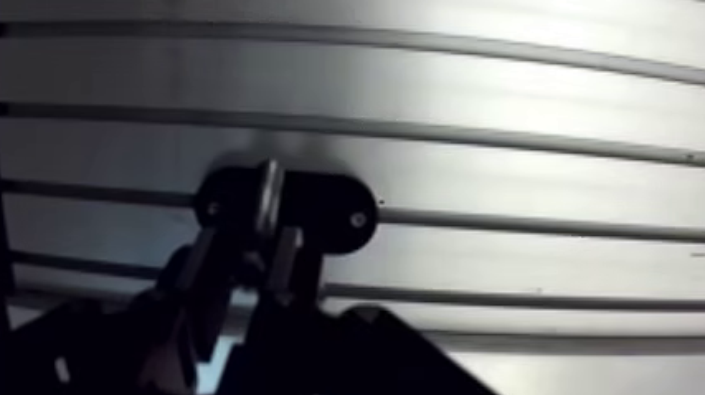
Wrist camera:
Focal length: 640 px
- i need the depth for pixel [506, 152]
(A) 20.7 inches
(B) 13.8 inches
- (B) 13.8 inches
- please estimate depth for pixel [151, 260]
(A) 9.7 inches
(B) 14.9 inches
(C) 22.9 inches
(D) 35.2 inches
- (B) 14.9 inches
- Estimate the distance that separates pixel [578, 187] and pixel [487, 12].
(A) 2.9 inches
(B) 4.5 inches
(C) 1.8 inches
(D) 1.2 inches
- (B) 4.5 inches
